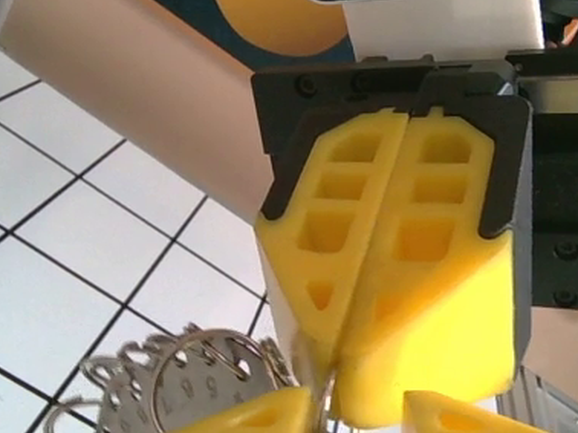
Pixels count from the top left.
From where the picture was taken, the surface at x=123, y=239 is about 53.4 cm away.
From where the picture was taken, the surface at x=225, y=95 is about 68.3 cm away.
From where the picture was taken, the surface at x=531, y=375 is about 76.2 cm away.
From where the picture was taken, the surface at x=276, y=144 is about 17.3 cm away.
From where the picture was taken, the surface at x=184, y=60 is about 67.4 cm away.
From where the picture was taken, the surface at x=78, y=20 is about 67.8 cm away.
